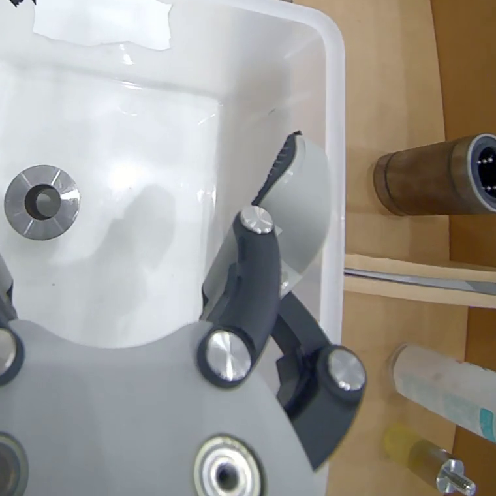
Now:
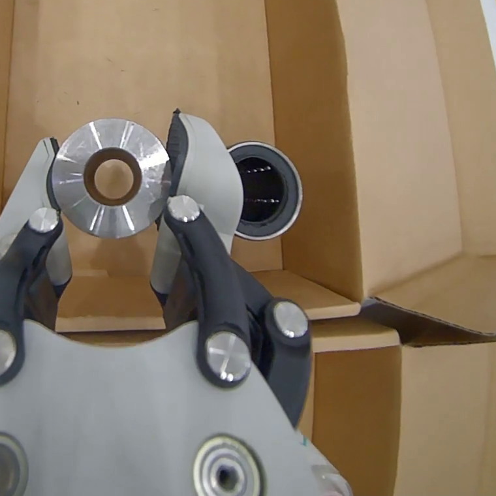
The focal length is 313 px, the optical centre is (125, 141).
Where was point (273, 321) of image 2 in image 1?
on the gripper
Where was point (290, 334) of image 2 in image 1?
on the gripper
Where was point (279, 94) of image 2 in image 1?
[451, 111]
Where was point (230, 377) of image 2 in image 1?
on the gripper
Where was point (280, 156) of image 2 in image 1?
out of view
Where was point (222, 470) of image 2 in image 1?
on the gripper
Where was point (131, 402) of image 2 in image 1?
on the gripper
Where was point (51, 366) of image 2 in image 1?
on the gripper
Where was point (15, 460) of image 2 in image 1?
on the gripper
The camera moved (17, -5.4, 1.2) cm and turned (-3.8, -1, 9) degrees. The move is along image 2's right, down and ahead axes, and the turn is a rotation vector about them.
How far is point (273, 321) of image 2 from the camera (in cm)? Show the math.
Same point in image 1: it moves with the camera, so can't triangulate
Depth ≈ 6.9 cm
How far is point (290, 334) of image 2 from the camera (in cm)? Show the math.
Same point in image 1: it moves with the camera, so can't triangulate
Depth ≈ 6.6 cm
